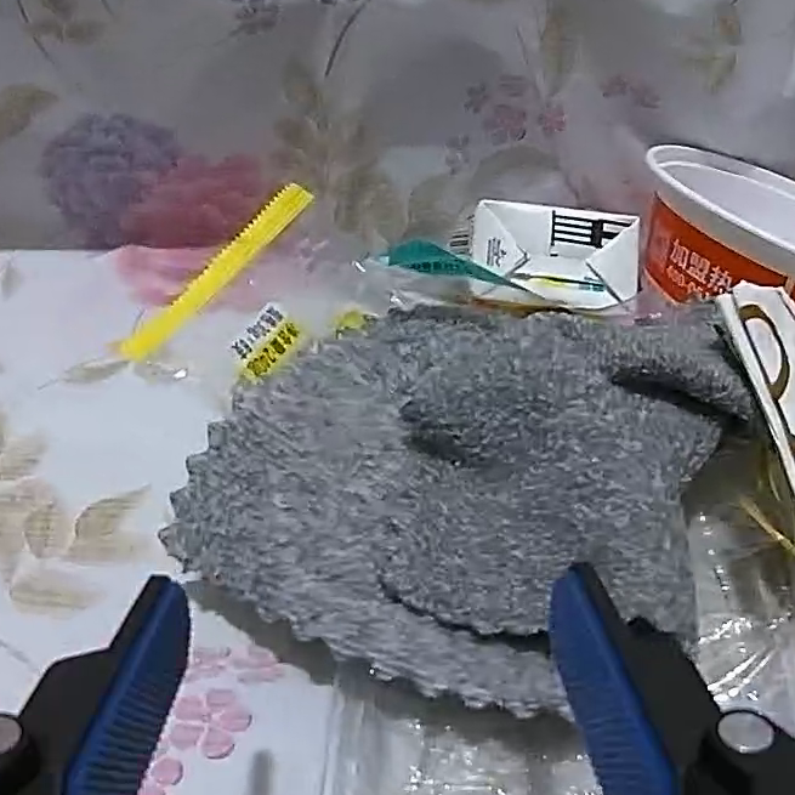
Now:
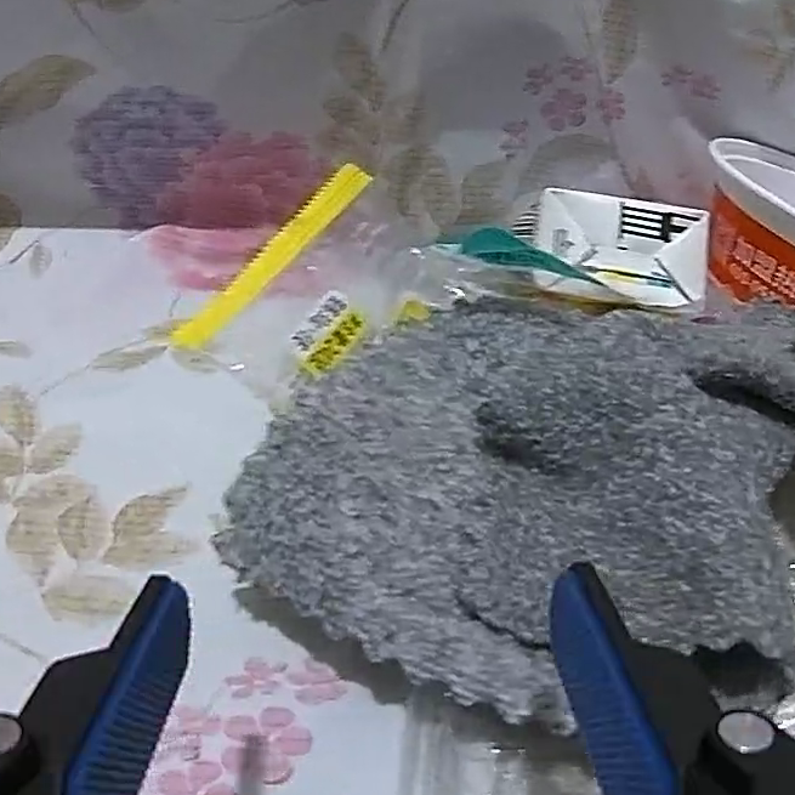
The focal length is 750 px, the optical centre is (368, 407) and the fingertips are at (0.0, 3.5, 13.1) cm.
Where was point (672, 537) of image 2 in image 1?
[581, 522]
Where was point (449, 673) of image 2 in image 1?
[370, 650]
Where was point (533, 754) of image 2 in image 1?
[458, 729]
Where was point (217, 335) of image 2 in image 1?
[165, 346]
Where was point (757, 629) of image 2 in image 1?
[653, 605]
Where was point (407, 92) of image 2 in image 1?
[350, 113]
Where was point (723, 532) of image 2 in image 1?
[627, 516]
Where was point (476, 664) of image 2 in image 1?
[397, 643]
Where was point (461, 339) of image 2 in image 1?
[394, 344]
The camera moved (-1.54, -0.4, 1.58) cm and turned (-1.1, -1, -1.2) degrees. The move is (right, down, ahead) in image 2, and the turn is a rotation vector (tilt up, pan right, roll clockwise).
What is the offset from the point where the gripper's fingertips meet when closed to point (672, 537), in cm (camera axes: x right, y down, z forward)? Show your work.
Match in image 1: (581, 522)
Lens distortion: too large to triangulate
Depth ~ 15.8 cm
Right of the camera ~ 6.9 cm
Down from the camera ~ 2.9 cm
From the fingertips = (right, down, depth) - fingertips = (6.9, 2.9, 15.8) - (0.0, 3.5, 13.1) = (6.9, -0.6, 2.7) cm
Between the fingers? no
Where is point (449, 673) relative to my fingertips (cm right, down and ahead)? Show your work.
Match in image 1: (370, 650)
Lens distortion: small
Without the rotation = (370, 650) rotated by (1.1, 1, 1.2) degrees = (378, 634)
Parallax in x = 378 - 449 = -71 px
Pixels from centre = 378 - 368 = 10 px
Depth = (focal length * move right - pixels from centre * move ahead) / parallax = (750 * (-1.54) - 10 * 1.58) / (-71) = (-1155 - 15.8) / (-71) = -1170.8 / (-71) = 16.5 cm
Right of the camera ~ 1.9 cm
Down from the camera ~ 6.2 cm
From the fingertips = (right, down, depth) - fingertips = (1.9, 6.2, 16.5) - (0.0, 3.5, 13.1) = (1.9, 2.7, 3.4) cm
Between the fingers? no
